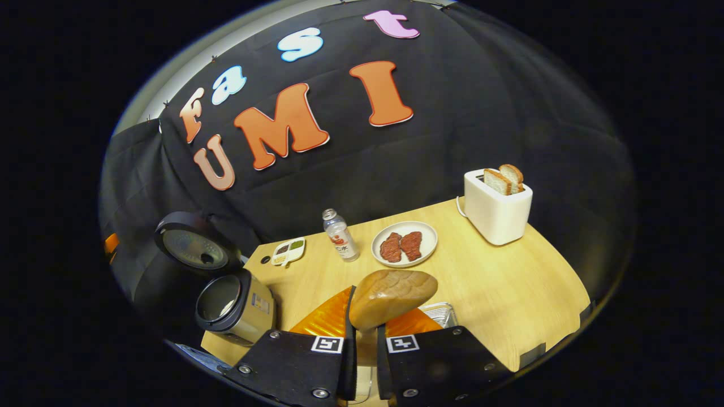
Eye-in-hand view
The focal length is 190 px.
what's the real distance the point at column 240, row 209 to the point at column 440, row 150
About 96.7cm.

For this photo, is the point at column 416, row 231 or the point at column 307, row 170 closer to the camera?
Going with the point at column 416, row 231.

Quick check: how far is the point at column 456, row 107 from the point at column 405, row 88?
Straight line: 21.1cm.

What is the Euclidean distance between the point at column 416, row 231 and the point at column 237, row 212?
Roughly 86.2cm.

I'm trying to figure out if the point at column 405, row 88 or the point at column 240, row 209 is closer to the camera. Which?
The point at column 405, row 88, it seems.

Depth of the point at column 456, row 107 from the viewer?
About 52.7cm.

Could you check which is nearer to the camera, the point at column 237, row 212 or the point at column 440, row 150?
Pretty sure it's the point at column 440, row 150.

